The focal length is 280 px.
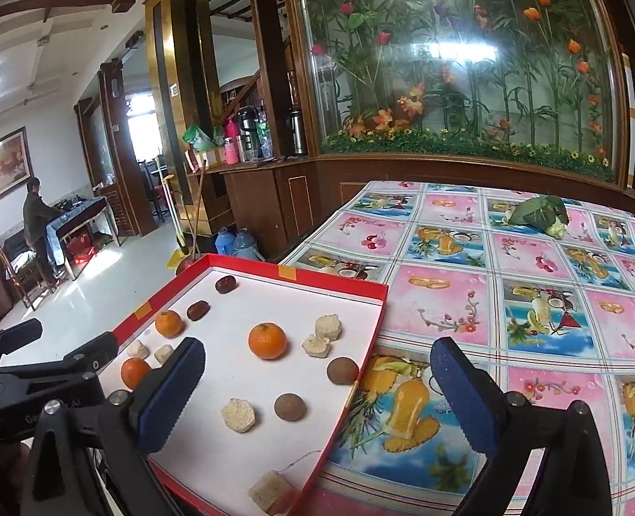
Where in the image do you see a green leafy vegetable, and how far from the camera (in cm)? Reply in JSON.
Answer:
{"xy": [538, 214], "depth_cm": 39.2}

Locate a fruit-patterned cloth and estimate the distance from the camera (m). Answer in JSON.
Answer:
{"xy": [521, 308], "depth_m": 0.253}

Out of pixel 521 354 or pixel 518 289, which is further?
pixel 518 289

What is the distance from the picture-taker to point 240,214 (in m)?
1.773

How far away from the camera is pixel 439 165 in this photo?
1.183 metres

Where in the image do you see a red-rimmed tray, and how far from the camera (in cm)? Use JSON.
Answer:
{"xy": [320, 277], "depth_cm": 31.7}

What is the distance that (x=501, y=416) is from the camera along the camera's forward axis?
0.056 metres

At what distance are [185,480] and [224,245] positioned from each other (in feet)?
5.496

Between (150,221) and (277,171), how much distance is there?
274.4cm

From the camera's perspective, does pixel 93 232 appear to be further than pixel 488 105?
Yes

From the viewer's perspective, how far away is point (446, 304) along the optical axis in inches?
11.36

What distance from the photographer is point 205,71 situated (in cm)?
170.7

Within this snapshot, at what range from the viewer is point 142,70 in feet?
9.435

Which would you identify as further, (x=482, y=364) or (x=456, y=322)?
(x=456, y=322)

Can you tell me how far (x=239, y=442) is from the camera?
0.168m

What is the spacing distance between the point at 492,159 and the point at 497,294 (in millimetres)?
1132

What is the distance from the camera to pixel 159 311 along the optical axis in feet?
0.995

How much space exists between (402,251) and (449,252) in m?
0.074

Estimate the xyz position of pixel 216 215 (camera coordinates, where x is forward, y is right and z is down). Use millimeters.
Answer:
(2110, -815, -349)

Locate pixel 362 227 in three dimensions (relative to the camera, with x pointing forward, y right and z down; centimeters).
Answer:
(49.3, 8.2, -5.6)
